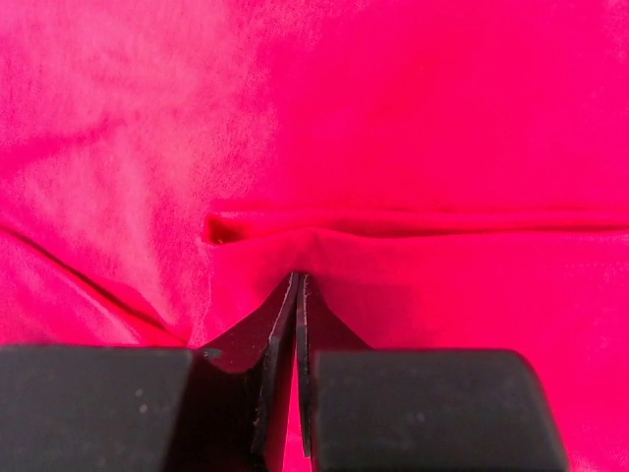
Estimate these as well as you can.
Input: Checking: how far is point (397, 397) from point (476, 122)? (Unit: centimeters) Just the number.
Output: 10.3
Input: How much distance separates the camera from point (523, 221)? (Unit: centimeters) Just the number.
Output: 11.8
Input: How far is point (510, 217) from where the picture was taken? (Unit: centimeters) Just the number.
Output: 11.9
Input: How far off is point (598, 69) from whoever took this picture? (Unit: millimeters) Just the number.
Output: 98
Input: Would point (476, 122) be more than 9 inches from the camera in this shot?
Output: No.
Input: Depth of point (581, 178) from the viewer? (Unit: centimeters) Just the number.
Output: 11.0
